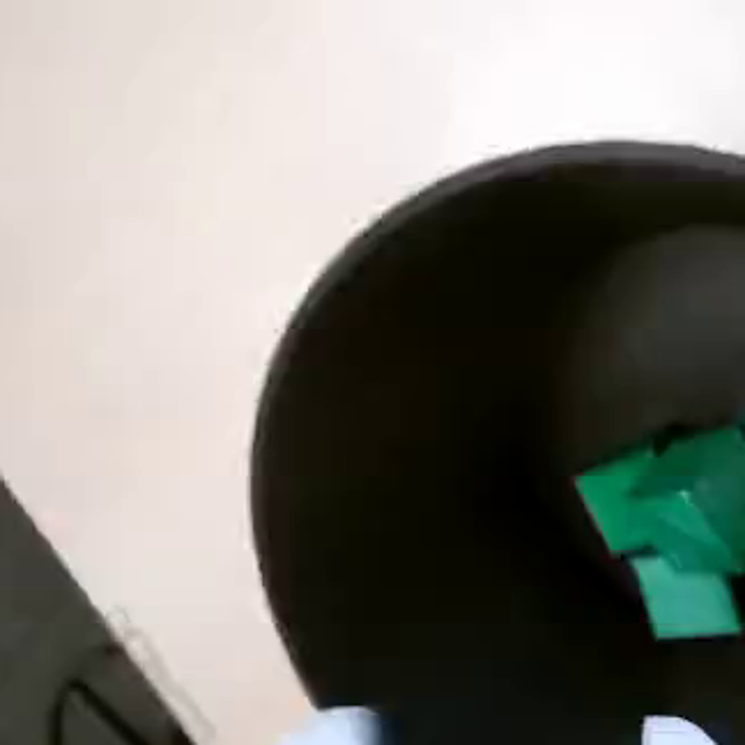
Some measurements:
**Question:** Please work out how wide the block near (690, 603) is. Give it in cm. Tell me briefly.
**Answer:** It measures about 2.3 cm.

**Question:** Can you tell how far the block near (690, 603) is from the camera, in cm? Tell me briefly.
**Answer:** Maybe 21.4 cm.

